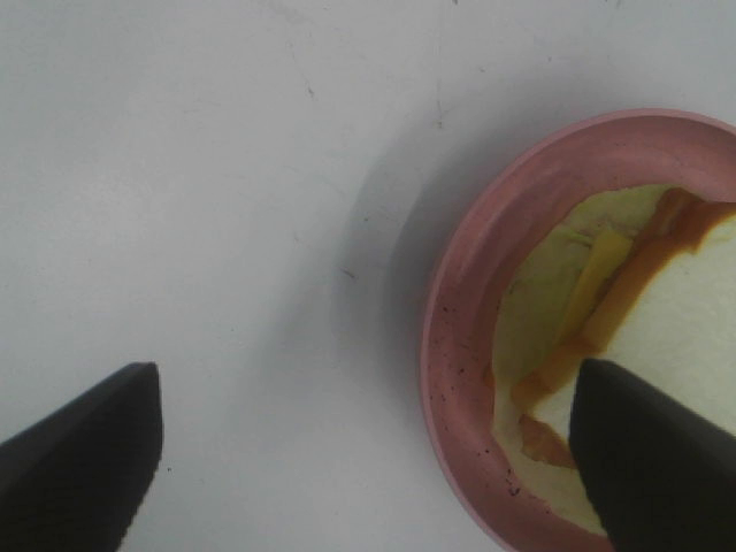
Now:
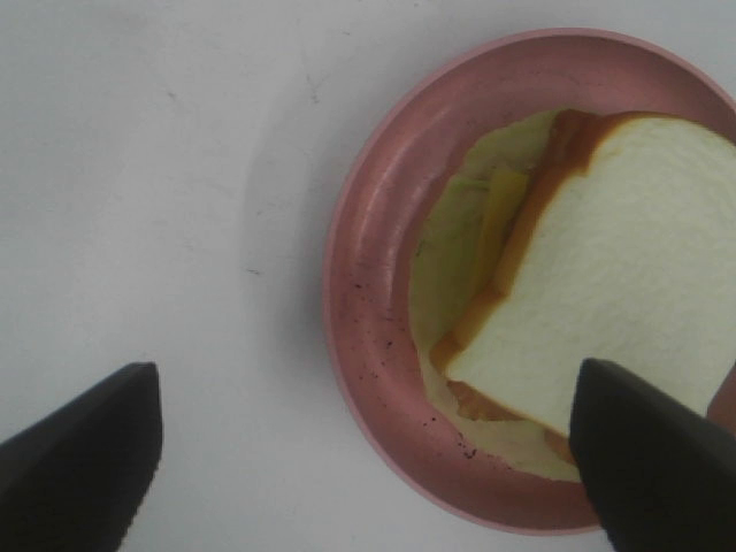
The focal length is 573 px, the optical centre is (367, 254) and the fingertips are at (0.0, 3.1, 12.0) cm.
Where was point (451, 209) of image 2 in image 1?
[551, 257]
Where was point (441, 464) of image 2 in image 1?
[488, 495]
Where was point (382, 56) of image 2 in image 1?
[509, 99]
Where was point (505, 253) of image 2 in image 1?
[600, 309]
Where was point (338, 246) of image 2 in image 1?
[446, 270]
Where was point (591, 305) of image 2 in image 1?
[676, 375]
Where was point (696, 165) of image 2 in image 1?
out of view
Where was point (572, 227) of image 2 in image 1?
[673, 299]
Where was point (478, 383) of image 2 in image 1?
[561, 428]
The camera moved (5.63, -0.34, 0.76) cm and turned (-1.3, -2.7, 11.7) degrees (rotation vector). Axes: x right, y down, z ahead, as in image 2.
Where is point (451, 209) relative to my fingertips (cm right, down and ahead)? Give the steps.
In image 1: (551, 257)
Lens distortion: small
Corrected for the turn = (551, 257) rotated by (1.3, 2.7, -11.7) degrees = (577, 203)
Shift in x = 577 - 451 = 126 px
Pixels from centre = 577 - 367 = 210 px
Depth = (focal length * move right - pixels from centre * move ahead) / shift = (573 * 5.63 - 210 * 0.76) / 126 = (3225.99 - 159.6) / 126 = 3066.39 / 126 = 24.3 cm
Right of the camera = (x - centre x) * depth / focal length = (451 - 367) * 24.3 / 573 = 3.6 cm
Down from the camera = (y - centre y) * depth / focal length = (209 - 254) * 24.3 / 573 = -1.9 cm
From the fingertips = (right, down, depth) - fingertips = (3.6, -1.9, 24.3) - (0.0, 3.1, 12.0) = (3.6, -5.0, 12.3) cm
Between the fingers? no
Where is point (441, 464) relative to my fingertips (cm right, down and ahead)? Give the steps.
In image 1: (488, 495)
Lens distortion: small
Corrected for the turn = (488, 495) rotated by (1.3, 2.7, -11.7) degrees = (561, 451)
Shift in x = 561 - 441 = 120 px
Pixels from centre = 561 - 367 = 194 px
Depth = (focal length * move right - pixels from centre * move ahead) / shift = (573 * 5.63 - 194 * 0.76) / 120 = (3225.99 - 147.44) / 120 = 3078.55 / 120 = 25.7 cm
Right of the camera = (x - centre x) * depth / focal length = (441 - 367) * 25.7 / 573 = 3.3 cm
Down from the camera = (y - centre y) * depth / focal length = (464 - 254) * 25.7 / 573 = 9.4 cm
From the fingertips = (right, down, depth) - fingertips = (3.3, 9.4, 25.7) - (0.0, 3.1, 12.0) = (3.3, 6.3, 13.7) cm
Between the fingers? no
